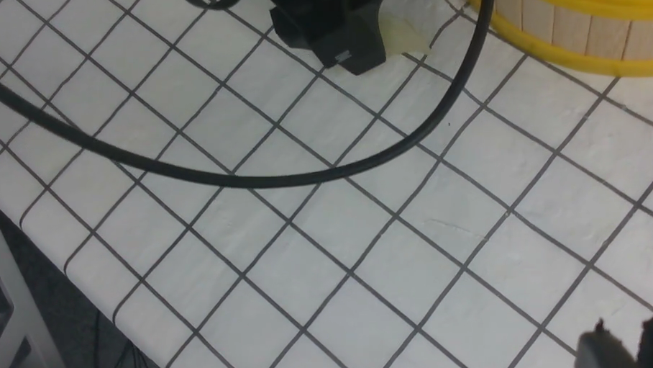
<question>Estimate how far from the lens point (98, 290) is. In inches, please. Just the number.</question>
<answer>15.4</answer>
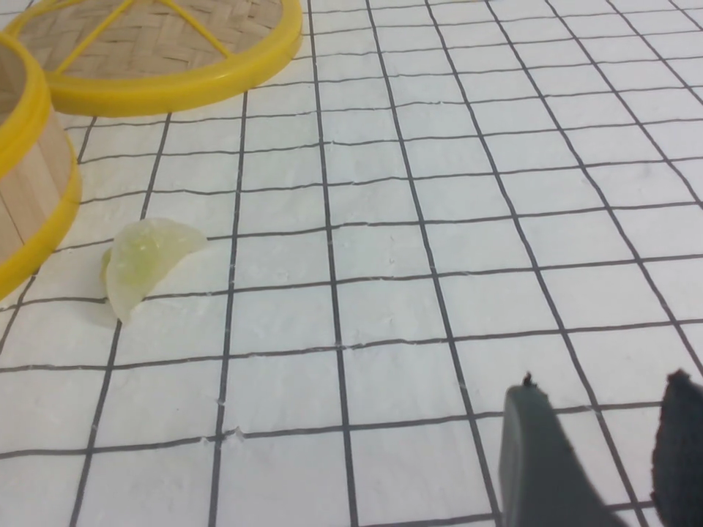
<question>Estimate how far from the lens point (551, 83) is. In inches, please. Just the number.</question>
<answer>17.3</answer>
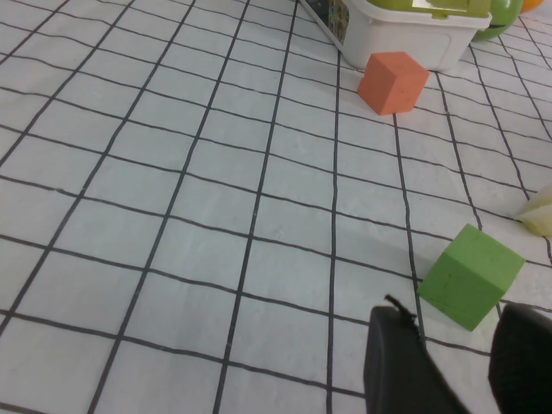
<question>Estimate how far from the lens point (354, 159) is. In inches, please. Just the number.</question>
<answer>14.6</answer>
